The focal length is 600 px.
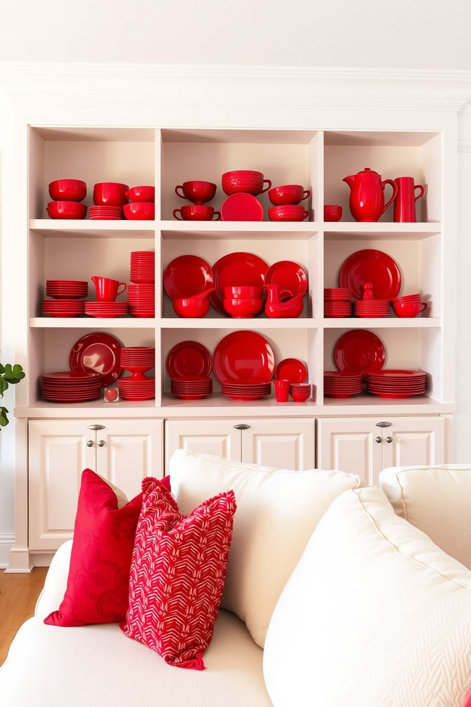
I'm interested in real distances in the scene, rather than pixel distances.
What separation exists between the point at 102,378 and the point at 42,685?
2.30m

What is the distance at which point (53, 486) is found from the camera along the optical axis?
10.2 ft

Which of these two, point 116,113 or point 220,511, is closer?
point 220,511

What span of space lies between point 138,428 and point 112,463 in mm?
227

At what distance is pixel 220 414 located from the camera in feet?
10.3

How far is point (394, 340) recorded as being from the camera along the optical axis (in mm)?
3623

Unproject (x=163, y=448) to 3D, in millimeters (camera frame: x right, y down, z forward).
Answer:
(-375, 491, 3129)

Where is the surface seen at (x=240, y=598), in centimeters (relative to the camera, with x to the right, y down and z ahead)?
(1, 64, 157)

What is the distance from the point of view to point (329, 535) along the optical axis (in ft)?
4.25

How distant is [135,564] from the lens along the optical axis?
1.50 meters

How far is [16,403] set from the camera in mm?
3082

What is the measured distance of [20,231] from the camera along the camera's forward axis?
10.2 feet

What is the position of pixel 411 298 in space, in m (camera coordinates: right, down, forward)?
(0.97, -0.30, 3.32)

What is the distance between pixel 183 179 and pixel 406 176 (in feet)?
4.29

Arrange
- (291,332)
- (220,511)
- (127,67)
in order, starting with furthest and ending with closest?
(291,332) > (127,67) > (220,511)

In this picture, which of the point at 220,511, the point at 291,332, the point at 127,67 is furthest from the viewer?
the point at 291,332

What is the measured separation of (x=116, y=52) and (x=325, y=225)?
134 centimetres

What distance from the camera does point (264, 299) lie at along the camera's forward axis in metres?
3.59

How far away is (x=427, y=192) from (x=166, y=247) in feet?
5.01

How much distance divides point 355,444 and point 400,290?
39.2 inches

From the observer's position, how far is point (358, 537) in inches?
48.1

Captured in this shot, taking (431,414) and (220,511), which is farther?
(431,414)
